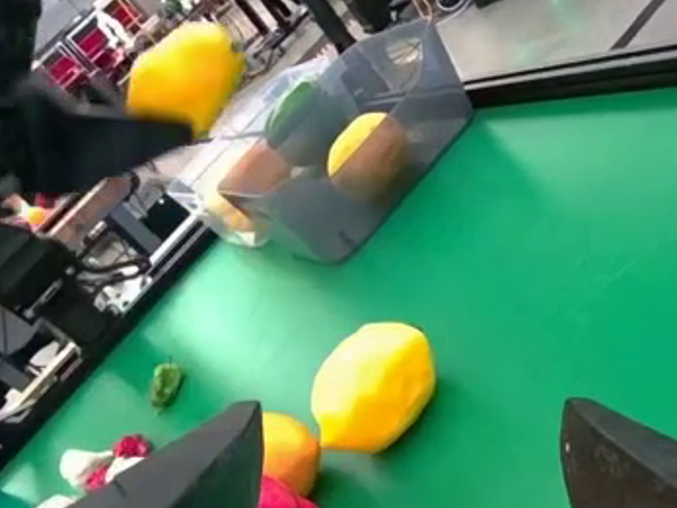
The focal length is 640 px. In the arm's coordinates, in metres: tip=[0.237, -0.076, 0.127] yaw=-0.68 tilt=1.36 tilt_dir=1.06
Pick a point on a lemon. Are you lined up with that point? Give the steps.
Lemon: pixel (372, 382)
Spot straight below the gripper: below the picture
Error right in the picture ≈ -0.078 m
Error up in the picture ≈ 0.154 m
Picture right, in the arm's axes = (cos(yaw), sin(yaw)) = (cos(-0.68), sin(-0.68)) = (0.778, -0.629)
Picture up, in the arm's axes = (-sin(yaw), cos(yaw)) = (0.629, 0.778)
Move = error right * picture right + error up * picture up = -0.078 * (0.778, -0.629) + 0.154 * (0.629, 0.778) = (0.036, 0.169) m
Target = tip + move = (0.237, -0.076) + (0.036, 0.169) = (0.273, 0.093) m
Length of the move = sqrt(0.036^2 + 0.169^2) = 0.173 m
Lined up (within 0.02 m)? 0.173 >= 0.02, so no
